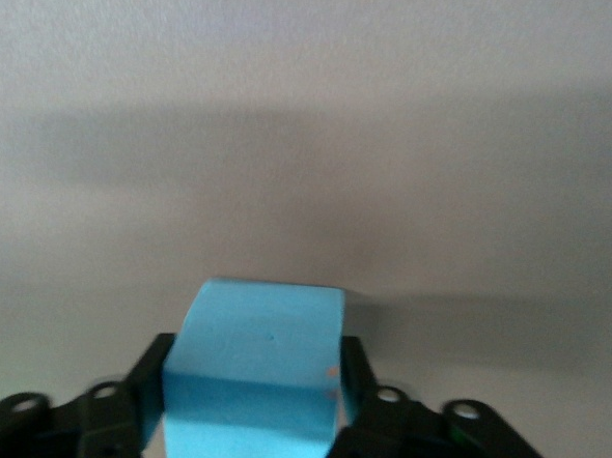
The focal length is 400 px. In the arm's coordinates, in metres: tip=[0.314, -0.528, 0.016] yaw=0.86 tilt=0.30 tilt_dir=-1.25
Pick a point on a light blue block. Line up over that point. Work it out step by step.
Light blue block: at (251, 375)
Where the gripper would land: (258, 365)
Offset right in the image ≈ 0.006 m
Offset up in the image ≈ 0.025 m, ignoring height (the point only appears below the landing spot because of the viewpoint)
Image right, in the arm's axes = (cos(yaw), sin(yaw)) = (cos(0.86), sin(0.86)) = (0.652, 0.758)
Image up, in the arm's axes = (-sin(yaw), cos(yaw)) = (-0.758, 0.652)
Move = offset right × image right + offset up × image up = 0.006 × (0.652, 0.758) + 0.025 × (-0.758, 0.652) = (-0.015, 0.021) m
New position = tip + move = (0.314, -0.528) + (-0.015, 0.021) = (0.299, -0.507) m
Length of the move = √((-0.015)² + 0.021²) = 0.026 m
Already lined up (within 0.02 m)? 0.026 ≥ 0.02, so no
